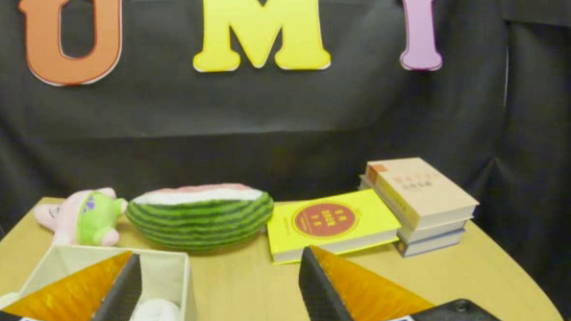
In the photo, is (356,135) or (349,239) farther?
(356,135)

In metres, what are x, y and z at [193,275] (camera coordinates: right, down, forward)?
(-0.153, 0.242, 0.507)

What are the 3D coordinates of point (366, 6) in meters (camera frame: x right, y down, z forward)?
(0.251, -0.475, 0.740)

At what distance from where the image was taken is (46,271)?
0.258 m

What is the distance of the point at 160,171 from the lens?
0.752m

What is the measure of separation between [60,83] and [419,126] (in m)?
1.038

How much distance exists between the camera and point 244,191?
0.598m

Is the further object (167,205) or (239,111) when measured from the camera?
(239,111)

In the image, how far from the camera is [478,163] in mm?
1038

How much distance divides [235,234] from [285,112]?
385 mm

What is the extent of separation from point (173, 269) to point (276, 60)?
604 millimetres

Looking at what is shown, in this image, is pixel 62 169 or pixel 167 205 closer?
pixel 167 205

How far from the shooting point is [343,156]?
0.873 metres

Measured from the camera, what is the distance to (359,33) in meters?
0.760

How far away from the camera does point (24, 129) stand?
612 mm

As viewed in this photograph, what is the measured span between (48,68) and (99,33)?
0.177 meters

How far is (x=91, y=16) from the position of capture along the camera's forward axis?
57.0 centimetres
